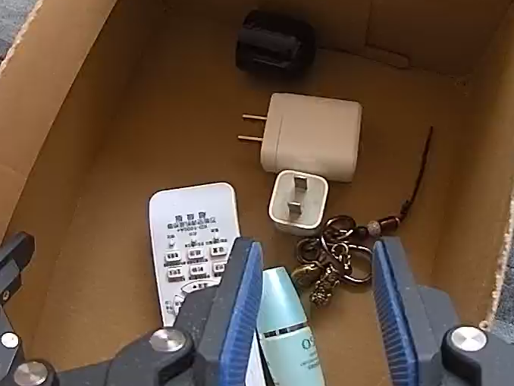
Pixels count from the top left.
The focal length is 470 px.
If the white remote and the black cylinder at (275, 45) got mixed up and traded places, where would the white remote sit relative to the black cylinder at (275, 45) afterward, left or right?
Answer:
right
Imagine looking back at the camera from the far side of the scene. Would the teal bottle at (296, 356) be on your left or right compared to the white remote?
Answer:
left
